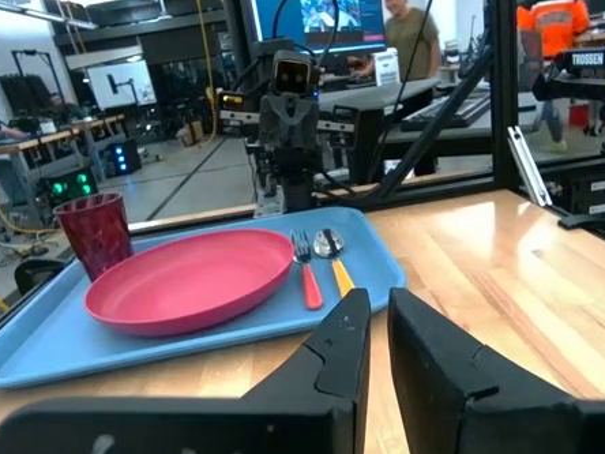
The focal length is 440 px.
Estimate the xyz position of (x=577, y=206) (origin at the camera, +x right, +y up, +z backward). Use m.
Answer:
(0.496, 0.037, -0.759)

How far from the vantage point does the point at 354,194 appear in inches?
31.42

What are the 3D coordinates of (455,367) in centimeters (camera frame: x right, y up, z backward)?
(2.3, -2.1, -6.5)

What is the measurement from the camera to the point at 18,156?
4.389 metres

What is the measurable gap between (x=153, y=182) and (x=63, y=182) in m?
0.915

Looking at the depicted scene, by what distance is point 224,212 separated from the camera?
852 millimetres

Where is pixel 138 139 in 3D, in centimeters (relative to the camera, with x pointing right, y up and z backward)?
(-211.8, 113.0, -592.2)

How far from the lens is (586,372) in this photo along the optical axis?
0.315m

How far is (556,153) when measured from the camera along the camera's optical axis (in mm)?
848

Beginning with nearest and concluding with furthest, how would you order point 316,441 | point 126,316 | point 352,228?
point 316,441, point 126,316, point 352,228

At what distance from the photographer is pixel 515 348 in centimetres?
35.7

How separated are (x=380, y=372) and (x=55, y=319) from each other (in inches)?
16.62

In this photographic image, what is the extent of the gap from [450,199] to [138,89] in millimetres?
5643

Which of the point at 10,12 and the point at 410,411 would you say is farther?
the point at 10,12

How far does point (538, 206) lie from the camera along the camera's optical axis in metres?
0.647

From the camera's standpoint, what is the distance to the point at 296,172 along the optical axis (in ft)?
2.469

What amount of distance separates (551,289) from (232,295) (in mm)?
351

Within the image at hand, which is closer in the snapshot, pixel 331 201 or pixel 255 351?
pixel 255 351

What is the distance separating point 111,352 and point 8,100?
18.261 feet

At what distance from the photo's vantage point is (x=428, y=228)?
0.644m

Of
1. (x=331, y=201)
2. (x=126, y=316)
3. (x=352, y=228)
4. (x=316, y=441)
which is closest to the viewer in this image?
(x=316, y=441)

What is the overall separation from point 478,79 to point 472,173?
0.181 m
